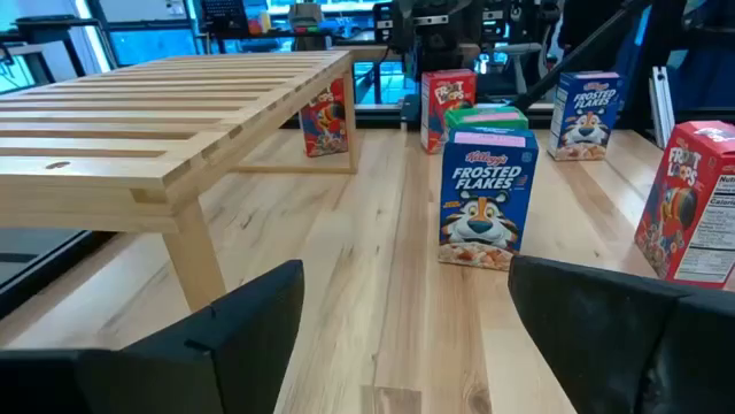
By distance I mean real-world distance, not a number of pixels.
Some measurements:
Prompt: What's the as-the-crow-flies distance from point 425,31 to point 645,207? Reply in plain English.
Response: approx 36.8 cm

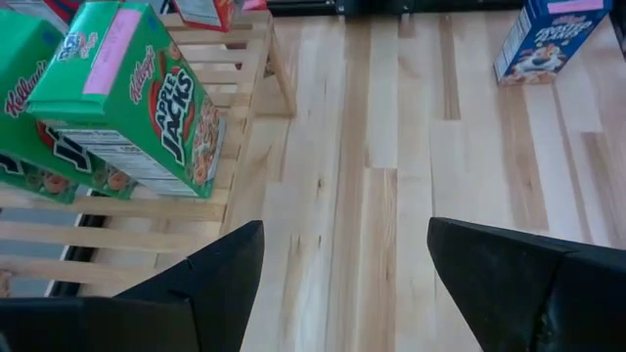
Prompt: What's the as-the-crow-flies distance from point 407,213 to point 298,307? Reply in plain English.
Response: approx 17.9 cm

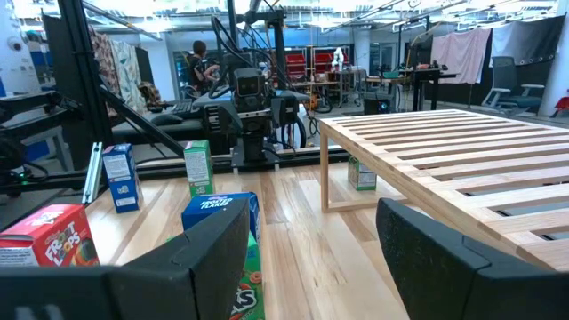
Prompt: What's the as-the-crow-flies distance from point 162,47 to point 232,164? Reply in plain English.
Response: approx 425.8 cm

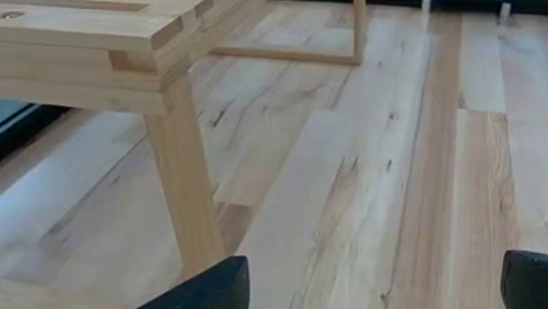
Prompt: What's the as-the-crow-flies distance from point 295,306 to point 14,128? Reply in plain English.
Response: approx 32.5 cm

